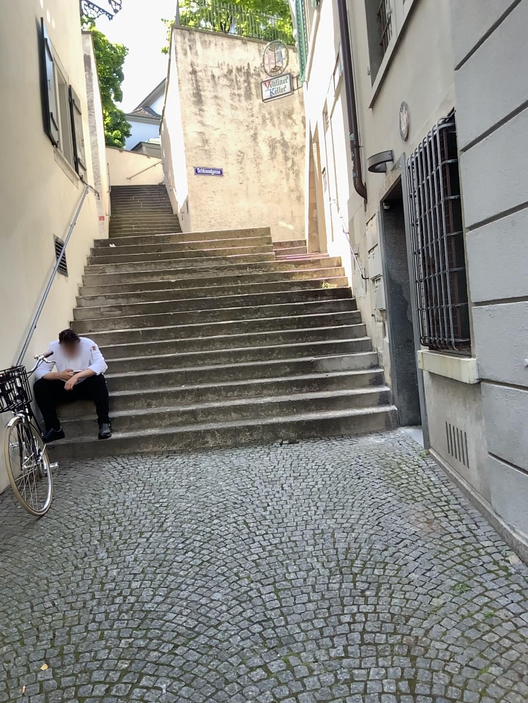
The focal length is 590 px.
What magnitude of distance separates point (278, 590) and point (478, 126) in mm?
2397

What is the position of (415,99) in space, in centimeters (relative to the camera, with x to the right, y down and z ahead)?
(100, -168, 393)

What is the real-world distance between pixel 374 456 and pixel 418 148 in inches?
91.0

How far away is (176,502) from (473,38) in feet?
10.6

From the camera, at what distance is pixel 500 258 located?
2779 mm

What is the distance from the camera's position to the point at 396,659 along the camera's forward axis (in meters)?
2.19

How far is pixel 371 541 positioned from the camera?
3162 mm

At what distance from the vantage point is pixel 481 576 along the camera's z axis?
2670 mm

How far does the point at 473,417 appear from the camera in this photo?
131 inches

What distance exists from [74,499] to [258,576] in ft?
6.07

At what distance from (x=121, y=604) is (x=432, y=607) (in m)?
1.41

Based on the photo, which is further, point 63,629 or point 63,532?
point 63,532

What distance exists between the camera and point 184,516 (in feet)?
12.3

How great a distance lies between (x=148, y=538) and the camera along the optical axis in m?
3.46

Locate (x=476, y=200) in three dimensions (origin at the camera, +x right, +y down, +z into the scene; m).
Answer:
(1.05, -0.74, 2.93)

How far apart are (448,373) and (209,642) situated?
210 centimetres

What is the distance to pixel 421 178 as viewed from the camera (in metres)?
3.71

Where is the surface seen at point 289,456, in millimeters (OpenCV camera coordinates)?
(197, 886, 4887)

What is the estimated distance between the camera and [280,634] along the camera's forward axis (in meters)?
2.41
